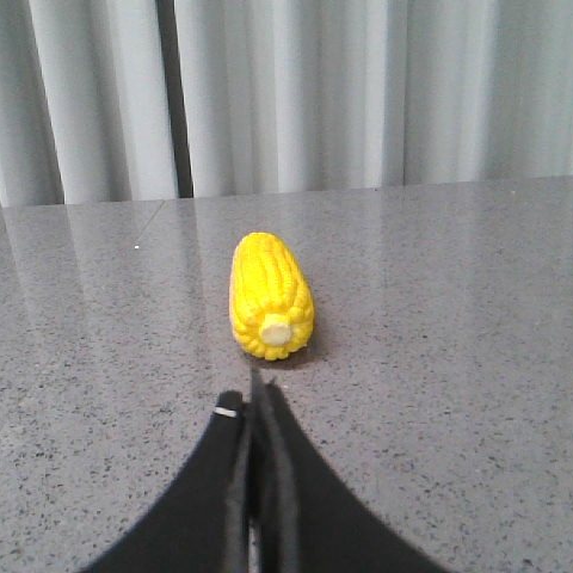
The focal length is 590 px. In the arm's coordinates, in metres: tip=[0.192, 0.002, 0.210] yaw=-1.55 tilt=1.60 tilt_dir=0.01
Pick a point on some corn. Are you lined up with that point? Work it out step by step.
Corn: at (271, 297)
Where the gripper would land, going straight down: below the picture
Error right in the picture ≈ 0.007 m
Error up in the picture ≈ 0.214 m
Picture right, in the arm's axes = (cos(yaw), sin(yaw)) = (cos(-1.55), sin(-1.55)) = (0.021, -1.000)
Picture up, in the arm's axes = (-sin(yaw), cos(yaw)) = (1.000, 0.021)
Move = error right · picture right + error up · picture up = 0.007 · (0.021, -1.000) + 0.214 · (1.000, 0.021) = (0.214, -0.003) m
Target = tip + move = (0.192, 0.002) + (0.214, -0.003) = (0.406, -0.001) m
Distance to move = √(0.214² + (-0.003)²) = 0.214 m
Lined up (within 0.02 m)? 0.214 ≥ 0.02, so no
